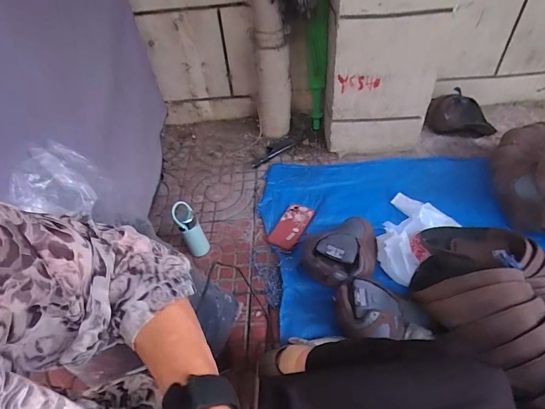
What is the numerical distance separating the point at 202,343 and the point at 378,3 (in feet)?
2.98

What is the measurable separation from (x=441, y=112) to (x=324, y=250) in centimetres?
79.8

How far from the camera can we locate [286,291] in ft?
2.67

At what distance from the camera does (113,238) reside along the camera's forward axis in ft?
0.92

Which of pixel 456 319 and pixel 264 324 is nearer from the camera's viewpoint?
pixel 456 319

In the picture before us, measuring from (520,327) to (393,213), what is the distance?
0.49 meters

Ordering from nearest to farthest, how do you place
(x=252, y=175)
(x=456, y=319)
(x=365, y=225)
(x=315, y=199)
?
(x=456, y=319) → (x=365, y=225) → (x=315, y=199) → (x=252, y=175)

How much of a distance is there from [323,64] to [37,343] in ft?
3.44

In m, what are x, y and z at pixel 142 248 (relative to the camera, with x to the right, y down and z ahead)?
(-0.117, 0.039, 0.297)

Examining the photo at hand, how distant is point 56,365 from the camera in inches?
10.00

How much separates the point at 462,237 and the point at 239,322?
58.1cm

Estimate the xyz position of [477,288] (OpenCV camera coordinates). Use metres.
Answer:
(0.376, 0.153, 0.605)

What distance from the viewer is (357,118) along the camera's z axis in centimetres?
110.7

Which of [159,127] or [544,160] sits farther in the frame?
[159,127]

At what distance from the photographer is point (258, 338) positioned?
0.74 metres

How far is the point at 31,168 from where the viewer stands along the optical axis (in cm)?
52.8

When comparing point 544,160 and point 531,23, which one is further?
point 531,23

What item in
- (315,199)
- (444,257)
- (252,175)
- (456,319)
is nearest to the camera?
(456,319)

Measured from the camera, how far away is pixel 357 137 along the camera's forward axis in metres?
1.16

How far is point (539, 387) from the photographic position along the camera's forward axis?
52.0cm

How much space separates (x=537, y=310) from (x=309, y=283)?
0.44m

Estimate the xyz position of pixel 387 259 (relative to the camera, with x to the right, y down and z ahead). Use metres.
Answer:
(0.294, 0.140, 0.842)

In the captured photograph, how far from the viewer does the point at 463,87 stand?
4.276 ft
